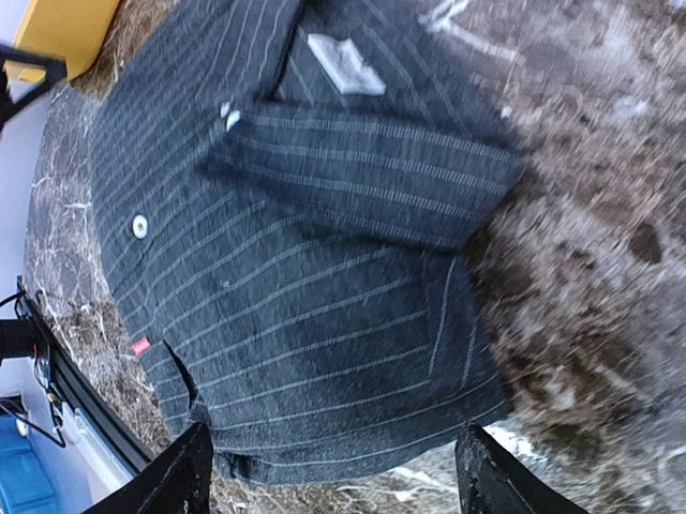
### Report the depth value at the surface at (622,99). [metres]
Looks like 0.11 metres.

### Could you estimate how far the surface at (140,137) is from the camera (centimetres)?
I'd estimate 19 centimetres.

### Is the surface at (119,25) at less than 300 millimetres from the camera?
No.

